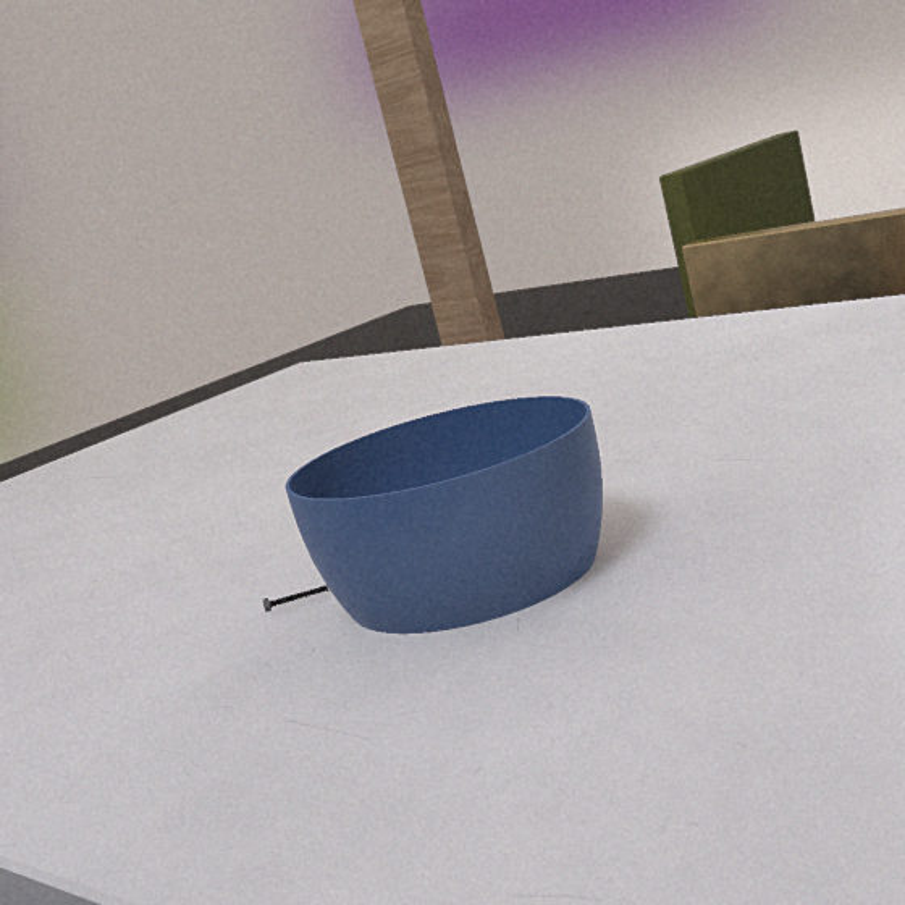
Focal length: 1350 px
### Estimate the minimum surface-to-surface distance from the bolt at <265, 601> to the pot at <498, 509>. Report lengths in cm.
1.3

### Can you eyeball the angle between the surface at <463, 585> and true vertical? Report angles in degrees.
15

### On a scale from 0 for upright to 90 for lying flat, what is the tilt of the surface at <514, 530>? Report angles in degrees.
8

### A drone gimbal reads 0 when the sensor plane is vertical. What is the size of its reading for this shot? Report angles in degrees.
13

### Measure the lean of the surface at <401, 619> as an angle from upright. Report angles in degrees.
22

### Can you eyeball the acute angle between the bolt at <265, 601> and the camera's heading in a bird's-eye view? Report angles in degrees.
86

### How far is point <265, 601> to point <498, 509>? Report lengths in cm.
12.6

